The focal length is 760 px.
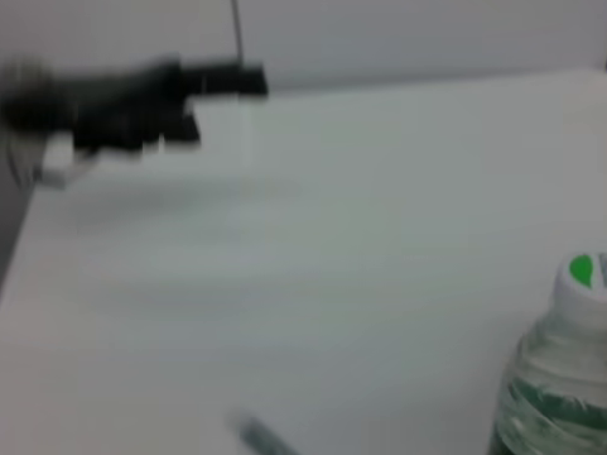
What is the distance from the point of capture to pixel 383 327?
530 millimetres

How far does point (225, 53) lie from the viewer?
0.81 metres

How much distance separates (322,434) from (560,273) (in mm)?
208

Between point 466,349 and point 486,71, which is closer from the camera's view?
point 466,349

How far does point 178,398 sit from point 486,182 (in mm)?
337

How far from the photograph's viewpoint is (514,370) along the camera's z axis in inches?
13.60

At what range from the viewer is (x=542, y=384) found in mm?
329

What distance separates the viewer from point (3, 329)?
0.54m

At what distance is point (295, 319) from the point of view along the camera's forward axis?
0.54m

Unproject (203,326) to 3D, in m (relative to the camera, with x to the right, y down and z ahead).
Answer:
(-0.070, 0.069, 0.537)

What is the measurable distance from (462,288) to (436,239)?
2.40 inches

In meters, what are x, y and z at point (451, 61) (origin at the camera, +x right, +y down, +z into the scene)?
(0.161, -0.181, 0.831)

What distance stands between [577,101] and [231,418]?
0.51 metres

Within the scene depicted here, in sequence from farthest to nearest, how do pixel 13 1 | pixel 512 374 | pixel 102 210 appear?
pixel 13 1 > pixel 102 210 > pixel 512 374

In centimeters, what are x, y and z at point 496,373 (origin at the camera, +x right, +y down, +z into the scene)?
(12.6, 9.5, 49.4)

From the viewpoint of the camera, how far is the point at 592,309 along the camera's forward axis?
297mm

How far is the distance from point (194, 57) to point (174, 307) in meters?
0.35

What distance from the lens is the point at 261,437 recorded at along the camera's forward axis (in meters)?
0.45

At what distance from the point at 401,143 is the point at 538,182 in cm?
13.4

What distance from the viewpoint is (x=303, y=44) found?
31.92 inches

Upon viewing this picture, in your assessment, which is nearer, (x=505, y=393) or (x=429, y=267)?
(x=505, y=393)

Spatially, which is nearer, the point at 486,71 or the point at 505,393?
the point at 505,393

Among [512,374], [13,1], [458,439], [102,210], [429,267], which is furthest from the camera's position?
[13,1]
